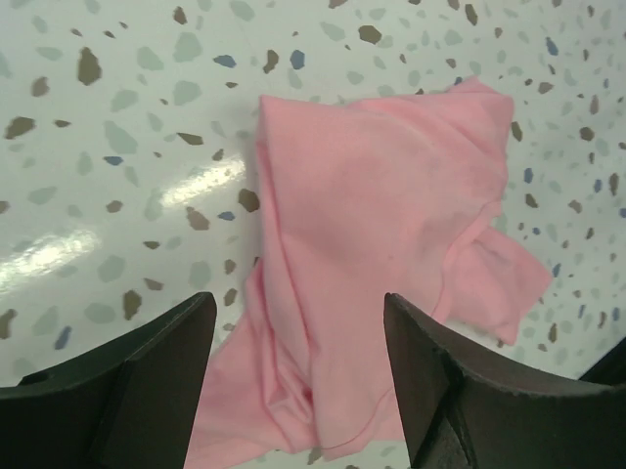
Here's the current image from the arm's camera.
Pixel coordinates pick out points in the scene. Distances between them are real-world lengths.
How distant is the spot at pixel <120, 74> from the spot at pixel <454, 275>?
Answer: 292 mm
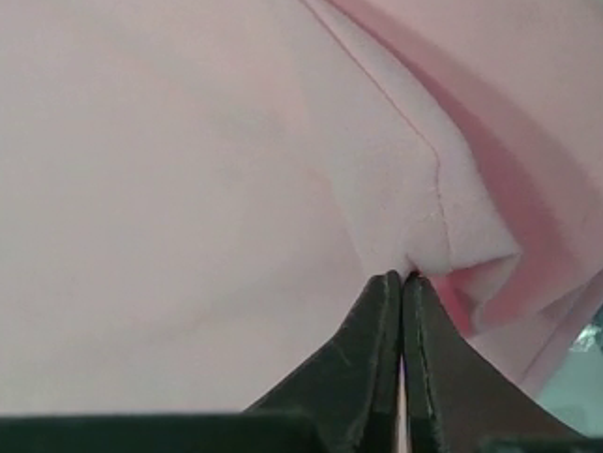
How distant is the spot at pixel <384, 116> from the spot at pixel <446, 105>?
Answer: 16 mm
